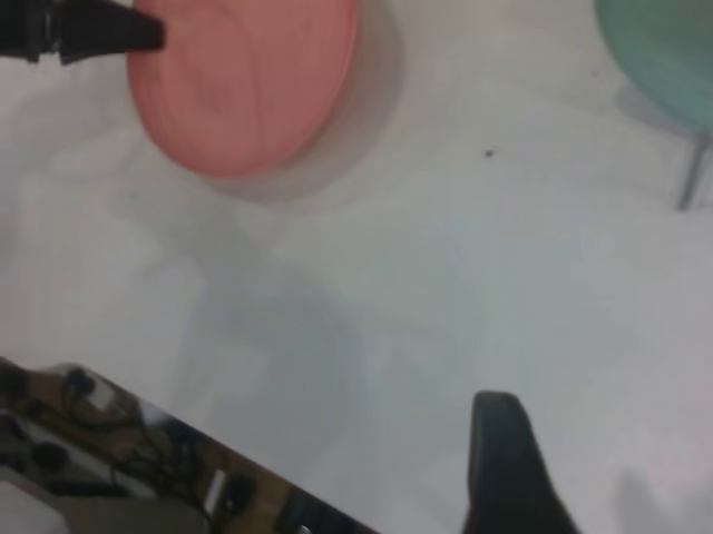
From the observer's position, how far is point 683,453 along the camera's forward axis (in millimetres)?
341

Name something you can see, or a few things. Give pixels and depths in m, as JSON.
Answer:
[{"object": "teal-green plate", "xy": [656, 51], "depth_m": 0.357}]

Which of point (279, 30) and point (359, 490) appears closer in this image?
point (359, 490)

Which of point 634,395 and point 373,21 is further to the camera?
point 373,21

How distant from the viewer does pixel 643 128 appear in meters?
0.397

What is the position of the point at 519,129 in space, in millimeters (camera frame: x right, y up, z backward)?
(106, 90, -428)

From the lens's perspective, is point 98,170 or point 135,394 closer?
point 135,394

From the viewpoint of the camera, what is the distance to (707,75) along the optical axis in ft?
1.159

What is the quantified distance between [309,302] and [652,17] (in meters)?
0.258

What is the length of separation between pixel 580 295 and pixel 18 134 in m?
0.517

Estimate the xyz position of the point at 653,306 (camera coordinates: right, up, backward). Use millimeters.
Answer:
(162, -18, -367)

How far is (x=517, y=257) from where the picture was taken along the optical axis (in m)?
0.405

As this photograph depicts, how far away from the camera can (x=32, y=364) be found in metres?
0.539

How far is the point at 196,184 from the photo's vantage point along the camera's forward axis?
524 mm

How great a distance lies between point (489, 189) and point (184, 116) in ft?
0.724

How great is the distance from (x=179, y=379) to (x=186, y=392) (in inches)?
0.43

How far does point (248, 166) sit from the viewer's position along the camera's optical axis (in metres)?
0.456

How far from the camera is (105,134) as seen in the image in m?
0.580
